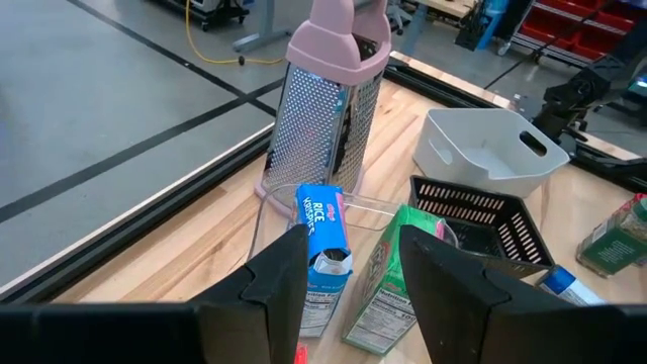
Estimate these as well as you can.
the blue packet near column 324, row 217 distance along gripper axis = 11 centimetres.
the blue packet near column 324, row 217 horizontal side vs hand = Left.
